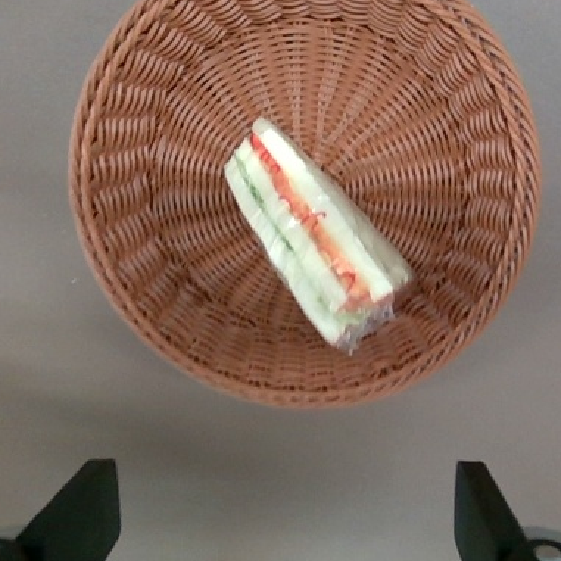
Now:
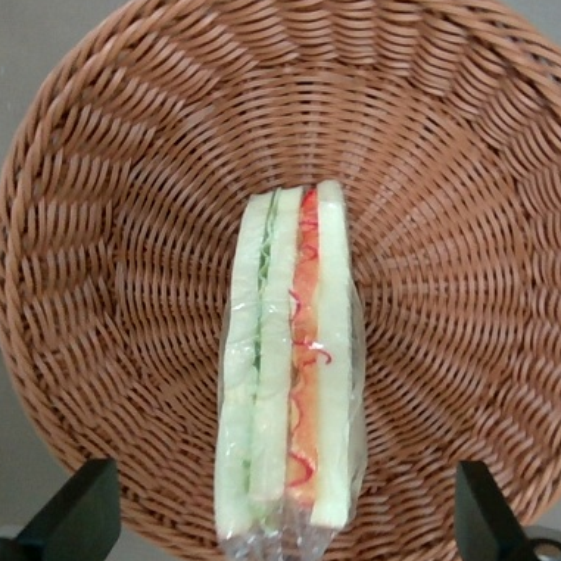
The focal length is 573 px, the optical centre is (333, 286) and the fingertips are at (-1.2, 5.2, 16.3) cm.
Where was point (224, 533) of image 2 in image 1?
[332, 340]
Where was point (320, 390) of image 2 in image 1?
[329, 232]
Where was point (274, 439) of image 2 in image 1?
[324, 275]
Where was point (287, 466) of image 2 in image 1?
[341, 283]
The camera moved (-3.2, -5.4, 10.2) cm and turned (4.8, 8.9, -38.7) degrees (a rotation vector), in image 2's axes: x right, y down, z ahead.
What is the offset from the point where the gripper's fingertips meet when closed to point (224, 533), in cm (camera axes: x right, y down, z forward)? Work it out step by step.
Match in image 1: (332, 340)
Lens distortion: small
Without the rotation = (332, 340) rotated by (-4.8, -8.9, 38.7) degrees = (198, 344)
Parallax in y = 344 - 533 = -189 px
Pixels from centre = 344 - 286 = 58 px
Depth = (focal length * move down - pixels from centre * move ahead) / parallax = (573 * (-5.4) - 58 * 10.2) / (-189) = (-3094.2 - 591.6) / (-189) = -3685.8 / (-189) = 19.5 cm
Right of the camera = (x - centre x) * depth / focal length = (224 - 333) * 19.5 / 573 = -3.7 cm
Down from the camera = (y - centre y) * depth / focal length = (533 - 286) * 19.5 / 573 = 8.4 cm
From the fingertips = (right, down, depth) - fingertips = (-3.7, 8.4, 19.5) - (-1.2, 5.2, 16.3) = (-2.5, 3.2, 3.2) cm
Would the fingertips close on that exact spot? no
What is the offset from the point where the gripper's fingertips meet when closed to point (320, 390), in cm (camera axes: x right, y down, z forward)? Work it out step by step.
Match in image 1: (329, 232)
Lens distortion: small
Without the rotation = (329, 232) rotated by (-4.8, -8.9, 38.7) degrees = (265, 257)
Parallax in y = 257 - 390 = -133 px
Pixels from centre = 257 - 286 = -29 px
Depth = (focal length * move down - pixels from centre * move ahead) / parallax = (573 * (-5.4) - (-29) * 10.2) / (-133) = (-3094.2 - (-295.8)) / (-133) = -2798.4 / (-133) = 21.0 cm
Right of the camera = (x - centre x) * depth / focal length = (320 - 333) * 21.0 / 573 = -0.5 cm
Down from the camera = (y - centre y) * depth / focal length = (390 - 286) * 21.0 / 573 = 3.8 cm
From the fingertips = (right, down, depth) - fingertips = (-0.5, 3.8, 21.0) - (-1.2, 5.2, 16.3) = (0.7, -1.4, 4.7) cm
Would the fingertips close on that exact spot? no
